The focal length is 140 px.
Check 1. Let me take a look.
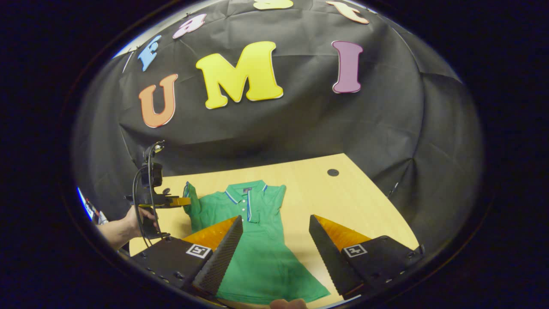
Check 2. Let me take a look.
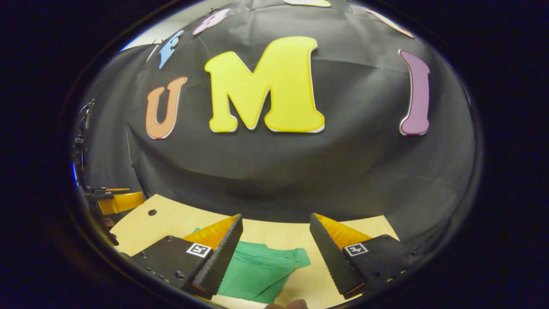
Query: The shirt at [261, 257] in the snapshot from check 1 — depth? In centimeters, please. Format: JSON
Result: {"result_cm": 29.2}
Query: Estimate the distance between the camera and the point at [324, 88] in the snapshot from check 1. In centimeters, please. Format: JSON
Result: {"result_cm": 45.9}
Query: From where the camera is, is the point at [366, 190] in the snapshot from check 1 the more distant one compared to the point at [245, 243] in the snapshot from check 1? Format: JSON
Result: {"result": true}
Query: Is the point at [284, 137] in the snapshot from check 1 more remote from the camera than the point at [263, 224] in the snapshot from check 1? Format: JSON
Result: {"result": true}
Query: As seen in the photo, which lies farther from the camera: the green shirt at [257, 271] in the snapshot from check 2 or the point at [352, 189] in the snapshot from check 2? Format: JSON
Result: {"result": "point at [352, 189] in the snapshot from check 2"}
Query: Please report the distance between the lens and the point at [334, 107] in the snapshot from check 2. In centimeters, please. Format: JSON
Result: {"result_cm": 29.1}
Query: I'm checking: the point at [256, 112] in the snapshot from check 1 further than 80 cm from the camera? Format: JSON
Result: {"result": false}
